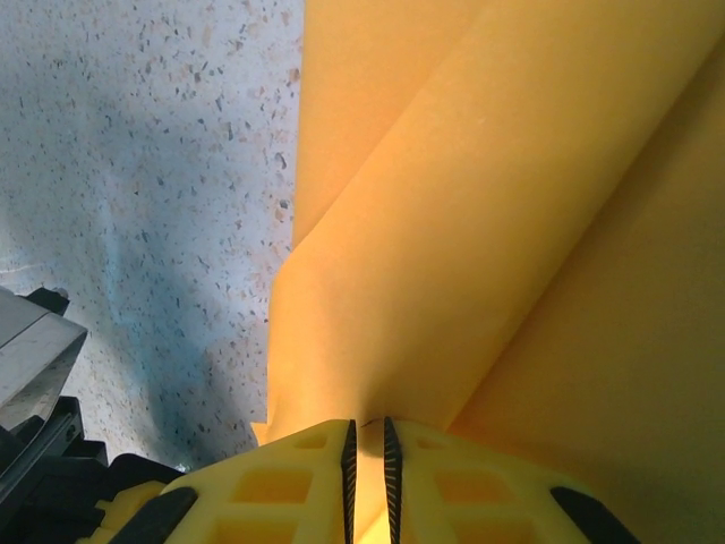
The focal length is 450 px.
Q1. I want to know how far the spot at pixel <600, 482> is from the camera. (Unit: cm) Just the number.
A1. 7.3

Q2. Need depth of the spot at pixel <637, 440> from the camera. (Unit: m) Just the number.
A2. 0.068

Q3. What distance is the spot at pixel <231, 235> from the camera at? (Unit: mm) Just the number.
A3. 128

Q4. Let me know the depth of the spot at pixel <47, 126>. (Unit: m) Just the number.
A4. 0.211

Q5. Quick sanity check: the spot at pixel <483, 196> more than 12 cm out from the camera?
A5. no

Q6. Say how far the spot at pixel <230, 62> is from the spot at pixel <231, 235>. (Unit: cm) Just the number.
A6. 4.6

